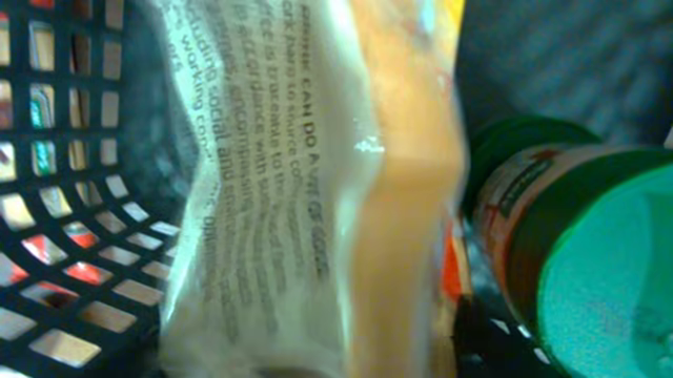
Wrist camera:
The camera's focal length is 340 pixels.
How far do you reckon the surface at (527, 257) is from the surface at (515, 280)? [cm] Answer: About 0.9 centimetres apart.
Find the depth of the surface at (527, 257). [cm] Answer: The surface at (527, 257) sits about 8.9 centimetres away.
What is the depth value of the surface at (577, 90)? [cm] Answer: The surface at (577, 90) sits about 21.5 centimetres away.
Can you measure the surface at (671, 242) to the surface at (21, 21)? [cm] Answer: 29.2 centimetres or so.
